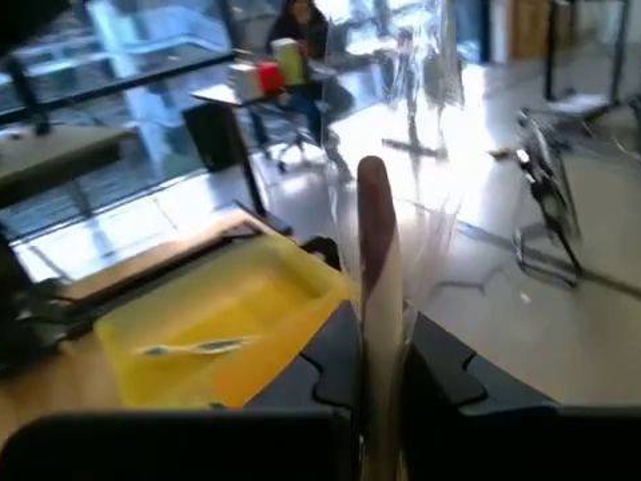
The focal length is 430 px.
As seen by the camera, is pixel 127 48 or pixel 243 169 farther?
pixel 127 48

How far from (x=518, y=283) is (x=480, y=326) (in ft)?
1.01

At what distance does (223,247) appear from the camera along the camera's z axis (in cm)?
74.1

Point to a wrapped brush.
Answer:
[374, 254]

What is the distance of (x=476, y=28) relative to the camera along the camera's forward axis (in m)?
4.73

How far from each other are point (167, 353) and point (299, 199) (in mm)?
2532

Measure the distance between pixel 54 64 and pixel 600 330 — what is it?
3641 mm

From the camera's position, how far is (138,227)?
299.6cm

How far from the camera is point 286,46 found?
7.364 feet

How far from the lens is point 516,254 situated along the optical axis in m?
1.96

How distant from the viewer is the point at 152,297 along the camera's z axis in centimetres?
55.7

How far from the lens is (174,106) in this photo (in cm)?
348.9

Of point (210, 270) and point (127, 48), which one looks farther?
point (127, 48)

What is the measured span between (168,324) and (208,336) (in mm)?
56

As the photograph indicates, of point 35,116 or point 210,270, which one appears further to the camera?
point 35,116

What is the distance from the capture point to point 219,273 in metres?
0.60

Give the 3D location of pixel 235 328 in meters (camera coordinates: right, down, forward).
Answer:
(-0.108, 0.112, 0.560)

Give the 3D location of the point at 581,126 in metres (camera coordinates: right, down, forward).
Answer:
(1.854, -0.810, 2.980)
